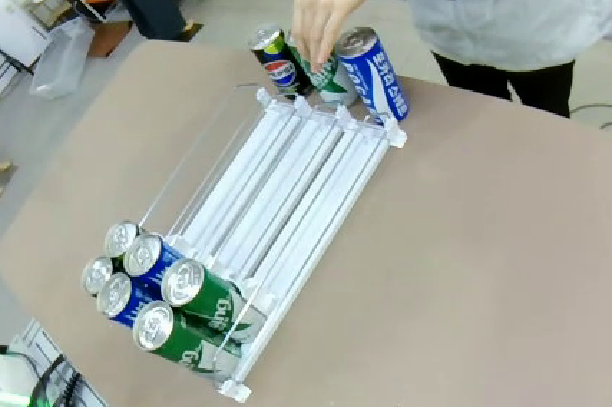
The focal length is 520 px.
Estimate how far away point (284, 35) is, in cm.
65.7
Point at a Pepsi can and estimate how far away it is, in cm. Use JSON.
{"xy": [270, 46], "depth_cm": 65.6}
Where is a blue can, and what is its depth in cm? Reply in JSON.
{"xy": [148, 257], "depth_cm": 55.5}
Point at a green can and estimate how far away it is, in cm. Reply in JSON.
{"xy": [164, 333], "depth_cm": 49.7}
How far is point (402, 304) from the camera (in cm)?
53.8
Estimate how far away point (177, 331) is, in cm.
50.2
